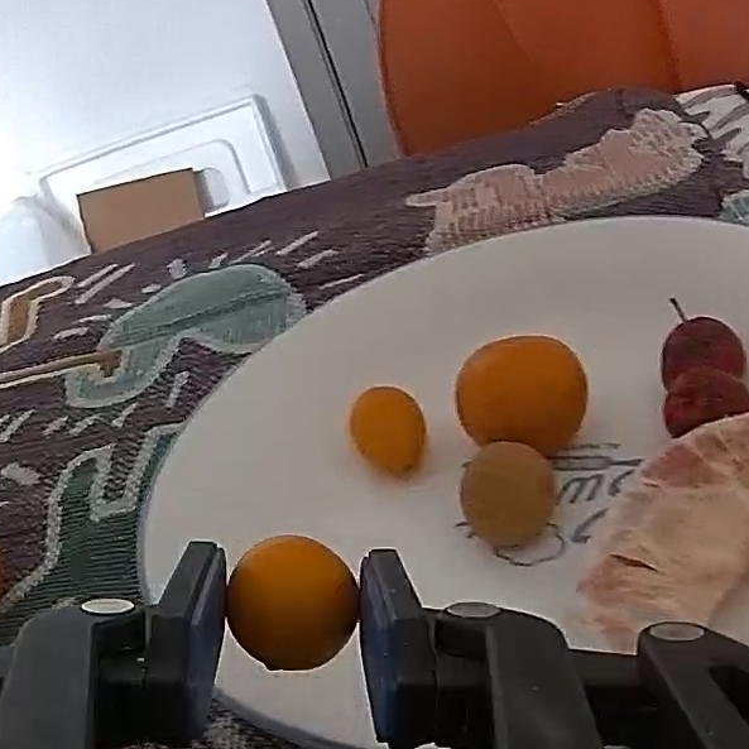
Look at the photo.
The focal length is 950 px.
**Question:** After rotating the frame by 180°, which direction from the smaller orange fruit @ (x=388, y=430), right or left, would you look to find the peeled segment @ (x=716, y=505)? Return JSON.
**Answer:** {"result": "left"}

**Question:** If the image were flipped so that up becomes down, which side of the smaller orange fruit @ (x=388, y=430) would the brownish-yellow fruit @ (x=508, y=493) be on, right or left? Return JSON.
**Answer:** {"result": "right"}

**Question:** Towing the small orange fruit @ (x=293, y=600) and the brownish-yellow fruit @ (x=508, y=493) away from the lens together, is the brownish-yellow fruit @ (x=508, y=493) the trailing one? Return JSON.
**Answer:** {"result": "no"}

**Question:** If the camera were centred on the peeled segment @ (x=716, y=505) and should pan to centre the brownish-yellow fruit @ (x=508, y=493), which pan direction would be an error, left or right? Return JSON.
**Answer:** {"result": "right"}

